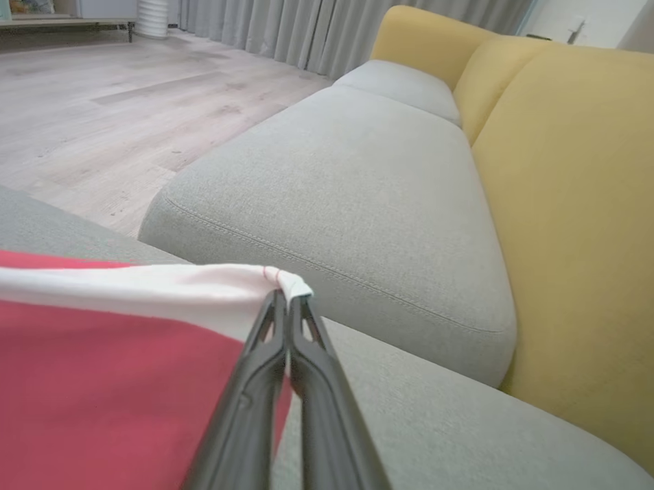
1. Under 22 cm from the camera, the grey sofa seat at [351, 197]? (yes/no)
No.
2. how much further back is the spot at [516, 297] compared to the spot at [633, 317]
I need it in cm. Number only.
18.3
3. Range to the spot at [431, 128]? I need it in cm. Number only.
109.2
